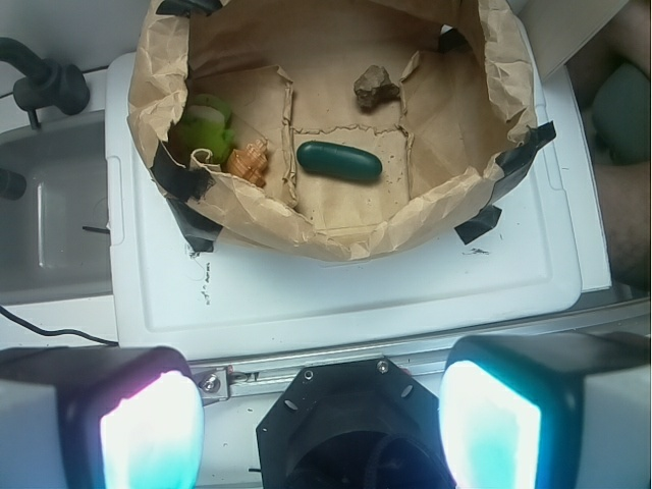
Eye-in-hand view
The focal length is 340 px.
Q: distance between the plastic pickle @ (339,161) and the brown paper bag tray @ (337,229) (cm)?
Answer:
roughly 5.9 cm
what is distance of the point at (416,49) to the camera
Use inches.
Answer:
Approximately 12.1 in.
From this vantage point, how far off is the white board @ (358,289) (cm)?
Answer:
Approximately 29.4 cm.
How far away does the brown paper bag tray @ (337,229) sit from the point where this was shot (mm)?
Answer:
298 mm or so.
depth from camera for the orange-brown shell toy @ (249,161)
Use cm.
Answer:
That's 27.8 cm.
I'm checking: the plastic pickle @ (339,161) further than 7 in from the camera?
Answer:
Yes.
